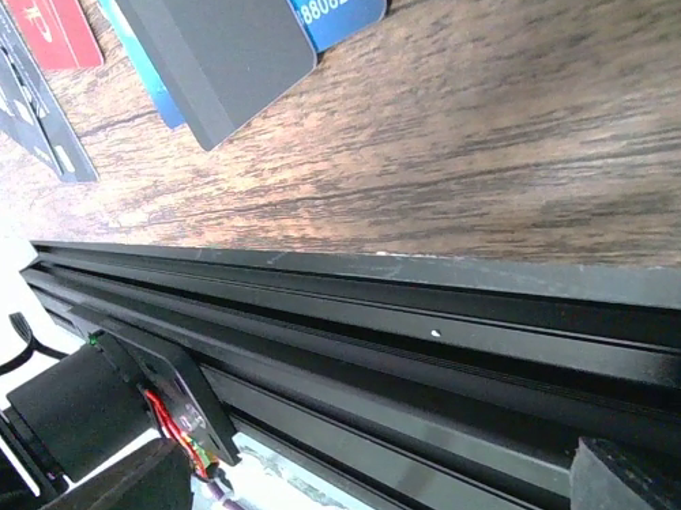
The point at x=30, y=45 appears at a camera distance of nineteen centimetres.
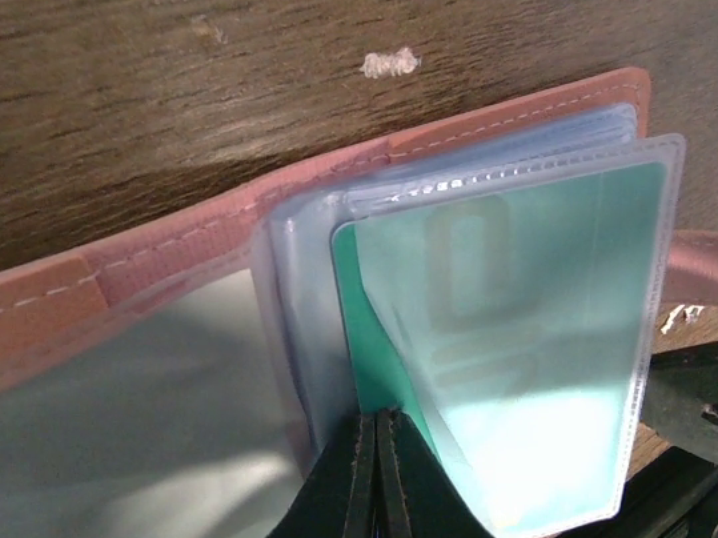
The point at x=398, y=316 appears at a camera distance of eight centimetres.
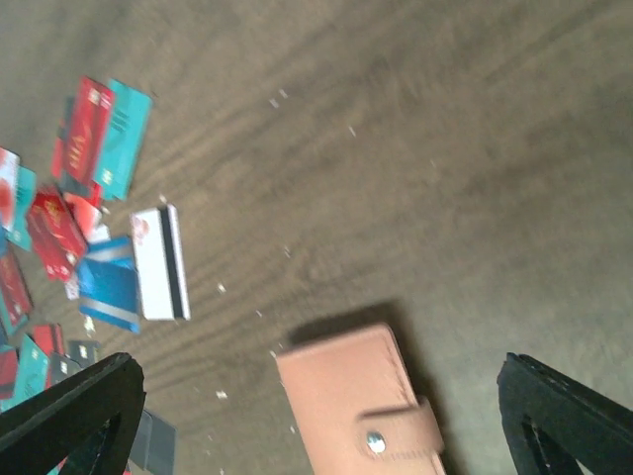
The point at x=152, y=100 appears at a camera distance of twenty-nine centimetres.
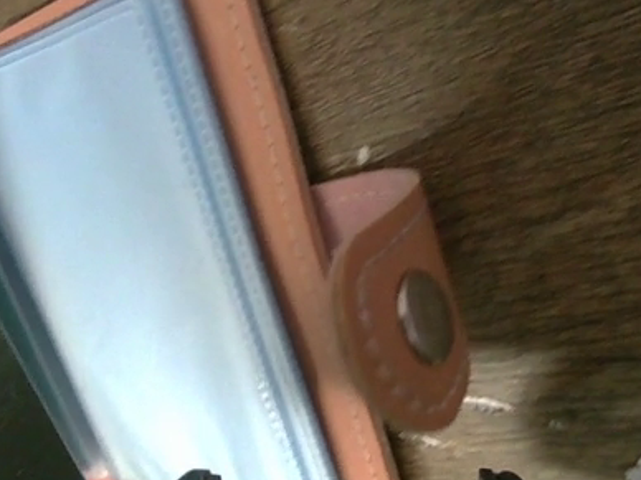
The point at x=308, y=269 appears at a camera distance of ten centimetres.
